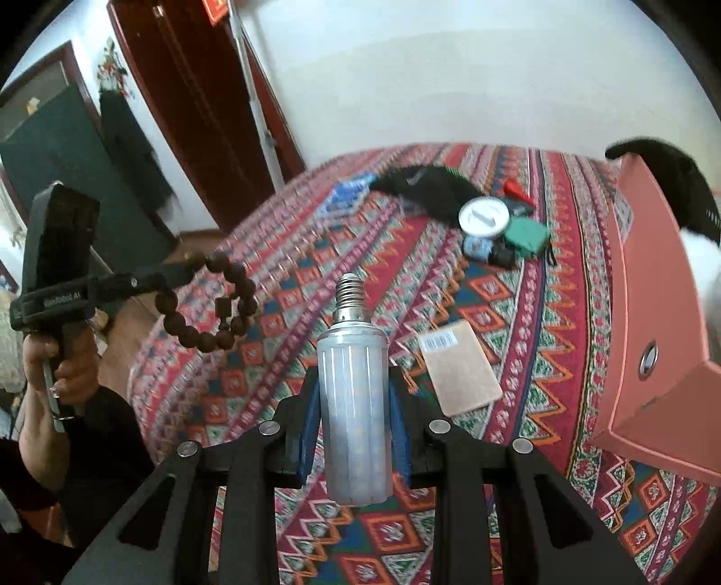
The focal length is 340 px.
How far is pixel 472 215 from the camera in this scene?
362mm

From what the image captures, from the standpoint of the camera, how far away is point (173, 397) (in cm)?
34.3

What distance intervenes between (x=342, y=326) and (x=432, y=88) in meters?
0.776

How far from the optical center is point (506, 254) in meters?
0.319

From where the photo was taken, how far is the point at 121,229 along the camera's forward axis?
5.570ft

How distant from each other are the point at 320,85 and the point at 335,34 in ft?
0.558

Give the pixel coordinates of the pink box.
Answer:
(649, 315)

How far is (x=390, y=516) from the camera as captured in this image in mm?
200

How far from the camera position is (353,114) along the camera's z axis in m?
0.787

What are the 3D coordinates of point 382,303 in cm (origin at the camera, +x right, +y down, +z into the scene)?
(1.8, -1.0, 34.3)

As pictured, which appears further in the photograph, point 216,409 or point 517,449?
point 216,409

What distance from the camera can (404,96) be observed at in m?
0.683

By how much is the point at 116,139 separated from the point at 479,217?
232.3 cm

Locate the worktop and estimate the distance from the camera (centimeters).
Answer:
[563,342], 24.8 centimeters

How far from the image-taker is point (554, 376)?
23.3cm

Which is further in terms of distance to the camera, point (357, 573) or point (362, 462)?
point (357, 573)

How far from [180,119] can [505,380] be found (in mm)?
1582

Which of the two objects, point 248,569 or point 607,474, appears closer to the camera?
point 248,569

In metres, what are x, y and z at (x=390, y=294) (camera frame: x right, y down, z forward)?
(0.027, -0.020, 0.347)

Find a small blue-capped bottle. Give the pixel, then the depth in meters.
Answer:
[485,248], 0.330 meters
